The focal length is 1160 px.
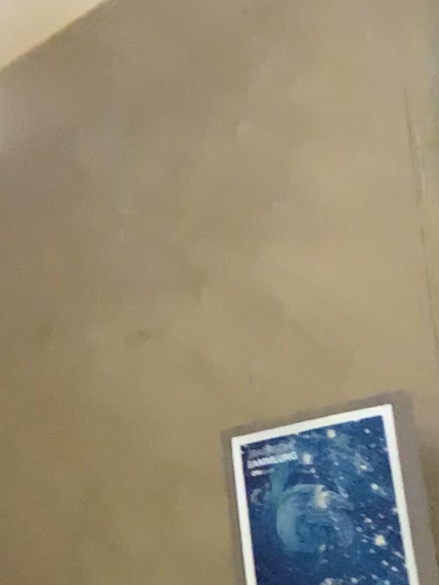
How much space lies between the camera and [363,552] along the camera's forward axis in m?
2.58

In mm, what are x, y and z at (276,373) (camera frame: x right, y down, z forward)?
(158, 229, 3291)

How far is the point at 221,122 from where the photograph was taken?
365 centimetres

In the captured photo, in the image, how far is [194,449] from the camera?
3436 mm

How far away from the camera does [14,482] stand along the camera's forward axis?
3.99 m

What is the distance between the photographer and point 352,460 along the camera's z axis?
2.62 m

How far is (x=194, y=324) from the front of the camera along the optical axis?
11.6 feet

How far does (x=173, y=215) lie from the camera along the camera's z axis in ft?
12.2

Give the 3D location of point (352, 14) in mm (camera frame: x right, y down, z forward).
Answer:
(370, -782, 3356)

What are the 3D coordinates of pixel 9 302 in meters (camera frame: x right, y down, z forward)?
(-0.77, 0.04, 4.22)

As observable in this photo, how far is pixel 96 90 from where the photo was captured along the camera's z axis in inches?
162

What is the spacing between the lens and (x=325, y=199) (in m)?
3.28
